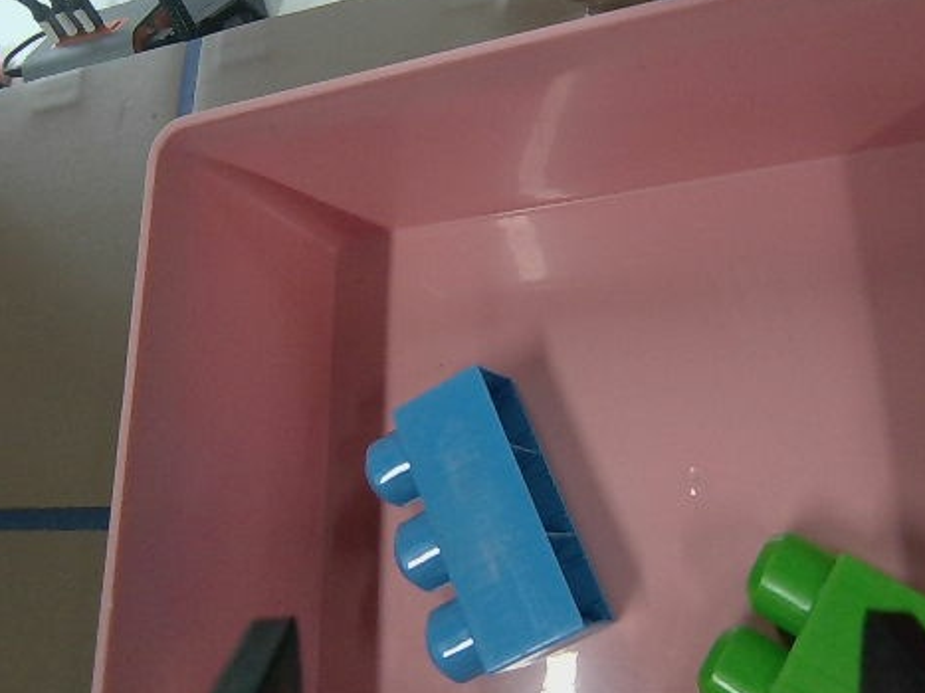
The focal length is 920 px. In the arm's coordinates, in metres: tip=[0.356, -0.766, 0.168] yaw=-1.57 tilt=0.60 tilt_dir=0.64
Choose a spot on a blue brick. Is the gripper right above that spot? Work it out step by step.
Blue brick: at (492, 535)
Spot straight below the gripper: (722, 638)
Offset right in the picture ≈ -0.069 m
Offset up in the picture ≈ 0.033 m
Picture right, in the arm's axes = (cos(yaw), sin(yaw)) = (cos(-1.57), sin(-1.57)) = (0.001, -1.000)
Picture up, in the arm's axes = (-sin(yaw), cos(yaw)) = (1.000, 0.001)
Move = offset right × picture right + offset up × picture up = -0.069 × (0.001, -1.000) + 0.033 × (1.000, 0.001) = (0.033, 0.069) m
New position = tip + move = (0.356, -0.766) + (0.033, 0.069) = (0.389, -0.697) m
Length of the move = √(0.033² + 0.069²) = 0.076 m
Lined up (within 0.02 m)? 0.076 ≥ 0.02, so no
